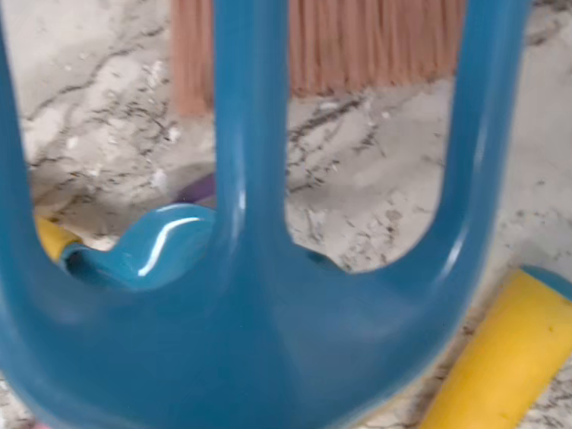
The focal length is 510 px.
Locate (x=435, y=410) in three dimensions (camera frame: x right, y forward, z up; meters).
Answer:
(0.049, 0.175, -0.061)

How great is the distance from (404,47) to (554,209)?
0.234 ft

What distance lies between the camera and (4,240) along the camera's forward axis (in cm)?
6.2

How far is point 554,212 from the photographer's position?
0.182 meters

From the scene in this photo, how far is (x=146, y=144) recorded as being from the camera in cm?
21.3

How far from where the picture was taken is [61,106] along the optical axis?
0.222 m

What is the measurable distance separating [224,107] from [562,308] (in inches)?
5.24

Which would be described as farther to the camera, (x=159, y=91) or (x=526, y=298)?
(x=159, y=91)

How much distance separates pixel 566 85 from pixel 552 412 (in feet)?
0.336

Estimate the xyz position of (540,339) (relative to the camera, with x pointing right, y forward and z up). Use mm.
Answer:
(75, 161, -35)

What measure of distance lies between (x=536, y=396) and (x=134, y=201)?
0.161m

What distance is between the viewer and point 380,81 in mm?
185

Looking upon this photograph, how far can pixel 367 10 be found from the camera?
0.607 ft

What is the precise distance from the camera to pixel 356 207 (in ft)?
0.639

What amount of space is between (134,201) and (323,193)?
0.081 meters

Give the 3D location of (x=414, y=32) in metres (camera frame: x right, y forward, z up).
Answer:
(0.043, 0.181, 0.058)

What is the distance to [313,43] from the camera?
0.615 feet

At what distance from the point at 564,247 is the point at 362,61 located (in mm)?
89

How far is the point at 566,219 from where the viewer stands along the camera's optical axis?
181 mm
